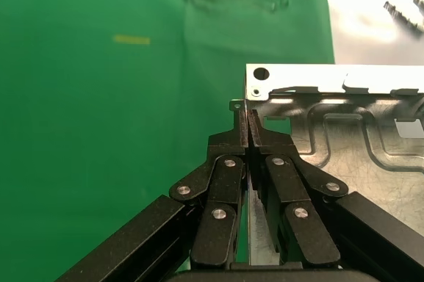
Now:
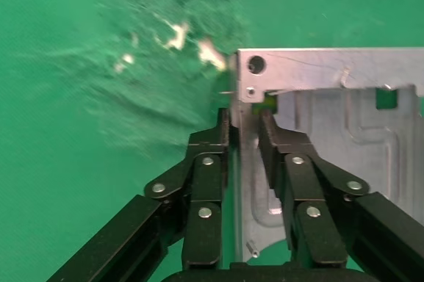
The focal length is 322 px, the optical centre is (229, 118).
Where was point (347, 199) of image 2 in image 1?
on the gripper
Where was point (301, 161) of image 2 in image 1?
on the gripper
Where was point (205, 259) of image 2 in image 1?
on the gripper
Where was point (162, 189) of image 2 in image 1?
on the gripper
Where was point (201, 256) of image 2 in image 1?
on the gripper
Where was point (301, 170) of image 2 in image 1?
on the gripper
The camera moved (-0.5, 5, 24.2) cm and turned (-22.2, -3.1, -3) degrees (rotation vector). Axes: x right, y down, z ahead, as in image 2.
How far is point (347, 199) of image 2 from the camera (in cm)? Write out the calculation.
Same point in image 1: it moves with the camera, so can't triangulate
Depth by eye: about 9.2 cm
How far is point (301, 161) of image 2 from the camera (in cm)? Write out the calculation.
Same point in image 1: it moves with the camera, so can't triangulate
Depth by eye: about 10.6 cm
